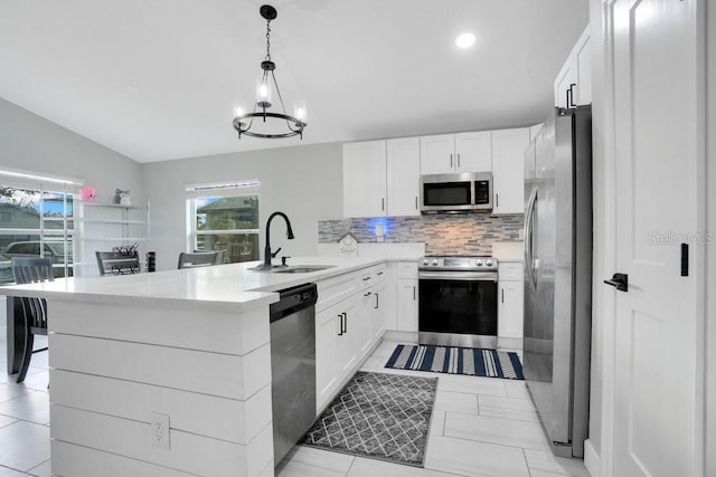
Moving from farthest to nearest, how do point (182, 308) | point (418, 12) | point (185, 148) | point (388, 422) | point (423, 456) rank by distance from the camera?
point (185, 148) → point (418, 12) → point (388, 422) → point (423, 456) → point (182, 308)

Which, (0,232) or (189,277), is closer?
(189,277)

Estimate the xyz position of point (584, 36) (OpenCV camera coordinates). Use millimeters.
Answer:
(1195, -1068, 1781)

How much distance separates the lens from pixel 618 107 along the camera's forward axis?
4.43 feet

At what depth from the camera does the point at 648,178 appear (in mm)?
1158

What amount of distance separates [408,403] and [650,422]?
1.37 metres

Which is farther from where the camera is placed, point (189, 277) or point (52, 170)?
point (52, 170)

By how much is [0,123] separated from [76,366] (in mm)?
4377

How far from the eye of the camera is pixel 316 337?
6.15 feet

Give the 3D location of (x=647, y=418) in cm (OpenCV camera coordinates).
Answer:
(99, 62, 116)

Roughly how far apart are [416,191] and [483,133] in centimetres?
97

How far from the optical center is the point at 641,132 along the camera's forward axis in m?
1.20

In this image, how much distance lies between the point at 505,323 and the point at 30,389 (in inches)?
159

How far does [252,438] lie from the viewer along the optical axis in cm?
122

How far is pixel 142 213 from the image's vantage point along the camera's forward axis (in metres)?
5.73

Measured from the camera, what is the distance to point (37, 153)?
4320 mm

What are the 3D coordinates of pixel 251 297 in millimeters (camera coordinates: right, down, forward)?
(-376, 209, 1189)

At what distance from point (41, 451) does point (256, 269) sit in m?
1.44

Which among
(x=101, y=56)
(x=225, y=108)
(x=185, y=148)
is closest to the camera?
(x=101, y=56)

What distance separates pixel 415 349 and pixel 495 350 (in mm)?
788

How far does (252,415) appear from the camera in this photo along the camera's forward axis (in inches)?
48.5

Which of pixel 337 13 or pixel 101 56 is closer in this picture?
pixel 337 13

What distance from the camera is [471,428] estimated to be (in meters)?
1.96
